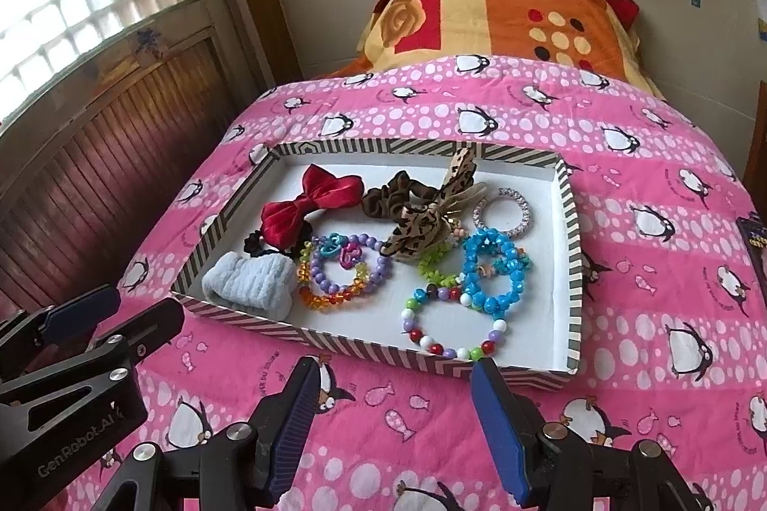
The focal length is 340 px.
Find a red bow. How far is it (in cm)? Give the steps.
Location: (321, 189)
Edges: (261, 231), (347, 175)
Span in the image = sqrt((347 - 261)^2 + (231 - 175)^2) = 103 px
True span ≈ 10.0 cm
Distance from the camera = focal length * true span / span in the image = 340 * 10.0 / 103 = 33.0 cm
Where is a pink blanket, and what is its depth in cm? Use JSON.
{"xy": [662, 337], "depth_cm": 20.1}
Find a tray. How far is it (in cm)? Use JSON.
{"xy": [538, 354], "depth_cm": 21.5}
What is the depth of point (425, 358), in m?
0.20
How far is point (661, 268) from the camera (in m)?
0.23
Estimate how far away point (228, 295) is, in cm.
24.3
